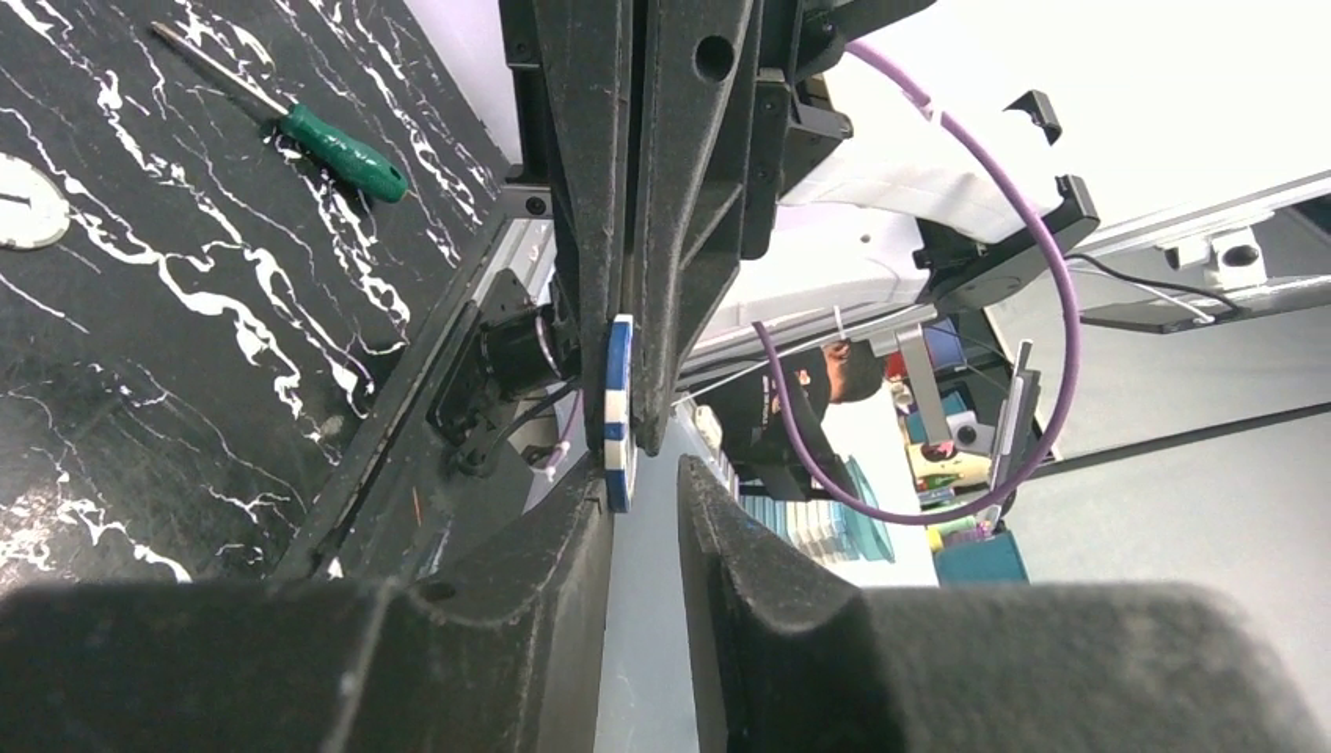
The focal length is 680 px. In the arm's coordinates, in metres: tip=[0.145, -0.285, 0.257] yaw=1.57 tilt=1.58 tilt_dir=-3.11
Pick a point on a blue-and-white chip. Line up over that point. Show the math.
Blue-and-white chip: pixel (620, 410)
Spot straight below the gripper: left of the picture
Gap right in the picture ≈ -0.026 m, ignoring height (the point only appears right of the landing spot because of the viewpoint)
Gap up in the picture ≈ -0.008 m
Picture right, in the arm's axes = (cos(yaw), sin(yaw)) = (cos(1.57), sin(1.57)) = (0.001, 1.000)
Picture up, in the arm's axes = (-sin(yaw), cos(yaw)) = (-1.000, 0.001)
Move = gap right * picture right + gap up * picture up = -0.026 * (0.001, 1.000) + (-0.008) * (-1.000, 0.001) = (0.008, -0.026) m
New position = tip + move = (0.145, -0.285) + (0.008, -0.026) = (0.153, -0.311) m
Length of the move = sqrt(0.008^2 + (-0.026)^2) = 0.027 m
Lined up before the move (within 0.02 m)? 0.027 >= 0.02, so no
